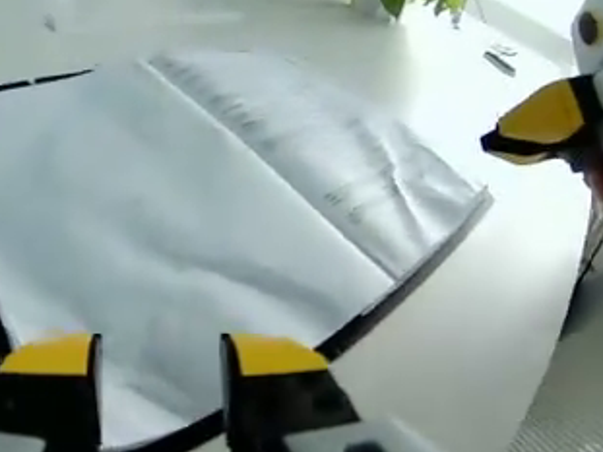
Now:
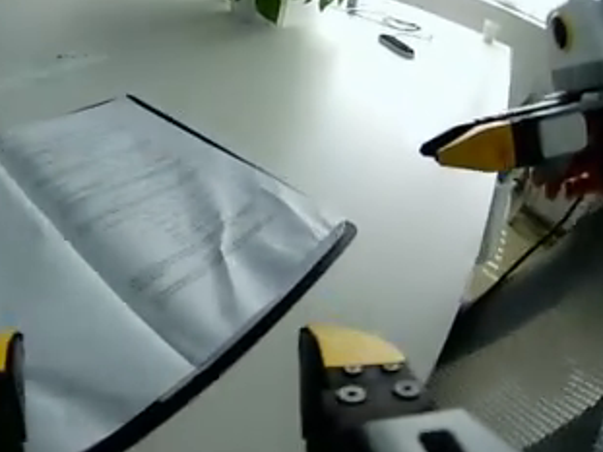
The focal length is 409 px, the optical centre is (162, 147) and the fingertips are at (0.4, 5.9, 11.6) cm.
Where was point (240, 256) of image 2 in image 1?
[413, 193]
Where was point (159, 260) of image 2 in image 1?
[344, 183]
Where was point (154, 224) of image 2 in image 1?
[332, 152]
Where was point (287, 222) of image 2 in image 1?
[446, 173]
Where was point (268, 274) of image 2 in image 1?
[439, 212]
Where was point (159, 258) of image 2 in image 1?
[344, 181]
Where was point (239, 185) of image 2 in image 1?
[400, 137]
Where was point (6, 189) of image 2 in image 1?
[177, 99]
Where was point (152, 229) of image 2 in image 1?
[332, 156]
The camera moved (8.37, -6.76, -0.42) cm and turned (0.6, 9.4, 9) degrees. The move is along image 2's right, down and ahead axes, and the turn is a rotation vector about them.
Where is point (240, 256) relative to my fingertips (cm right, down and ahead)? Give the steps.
In image 1: (413, 193)
Lens distortion: too large to triangulate
Estimated depth ≈ 27.9 cm
Right of the camera ≈ 5.6 cm
Down from the camera ≈ 7.7 cm
From the fingertips = (right, down, depth) − fingertips = (5.6, 7.7, 27.9) − (0.4, 5.9, 11.6) = (5.2, 1.8, 16.3) cm
Between the fingers? no
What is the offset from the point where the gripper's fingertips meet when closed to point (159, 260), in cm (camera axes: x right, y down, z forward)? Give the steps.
In image 1: (344, 183)
Lens distortion: too large to triangulate
Estimated depth ≈ 27.5 cm
Right of the camera ≈ -0.1 cm
Down from the camera ≈ 7.8 cm
From the fingertips = (right, down, depth) − fingertips = (-0.1, 7.8, 27.5) − (0.4, 5.9, 11.6) = (-0.5, 1.9, 15.9) cm
Between the fingers? no
